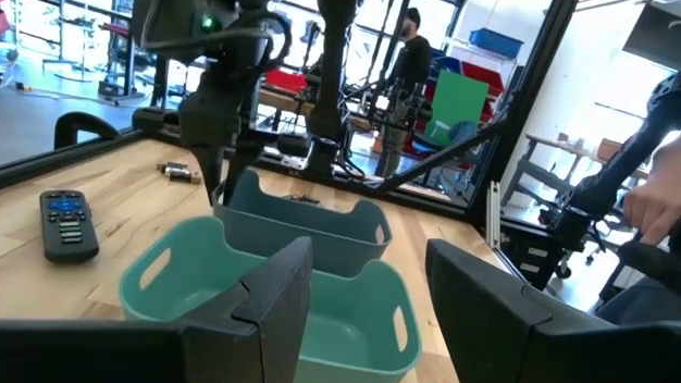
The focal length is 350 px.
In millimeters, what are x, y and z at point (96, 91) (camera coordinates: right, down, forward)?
(-2394, -976, 3425)

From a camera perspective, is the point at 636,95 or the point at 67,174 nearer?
the point at 67,174

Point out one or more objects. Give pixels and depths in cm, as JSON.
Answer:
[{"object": "black remote", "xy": [69, 225], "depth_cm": 34.3}]

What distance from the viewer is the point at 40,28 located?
3291 millimetres

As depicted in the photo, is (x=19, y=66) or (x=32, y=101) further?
(x=19, y=66)

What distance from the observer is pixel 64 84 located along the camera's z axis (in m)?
3.372

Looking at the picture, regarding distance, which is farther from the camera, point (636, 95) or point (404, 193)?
point (636, 95)

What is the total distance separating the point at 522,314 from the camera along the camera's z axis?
6.1 centimetres

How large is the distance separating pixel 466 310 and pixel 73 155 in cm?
60.3

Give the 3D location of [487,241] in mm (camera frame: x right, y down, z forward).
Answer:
(298, 100, 709)

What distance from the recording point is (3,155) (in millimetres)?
1959

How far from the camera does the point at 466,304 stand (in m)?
0.079

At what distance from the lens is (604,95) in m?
3.274

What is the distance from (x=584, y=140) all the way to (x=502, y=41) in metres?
1.215

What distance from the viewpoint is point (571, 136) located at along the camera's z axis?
3.211 m

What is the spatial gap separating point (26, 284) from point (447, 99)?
6.218ft

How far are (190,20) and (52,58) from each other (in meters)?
4.271

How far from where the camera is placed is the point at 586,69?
3.241m
